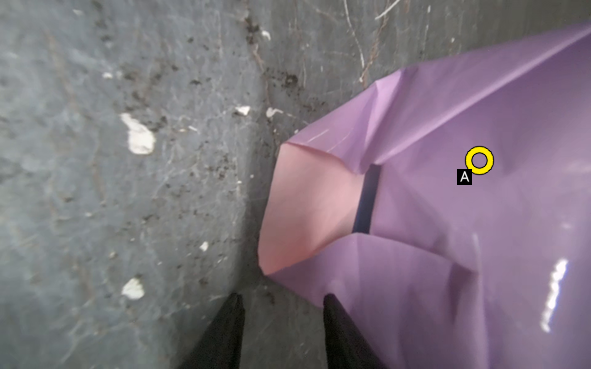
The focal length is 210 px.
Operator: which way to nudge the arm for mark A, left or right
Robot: right
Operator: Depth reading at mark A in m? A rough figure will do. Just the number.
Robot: 0.07
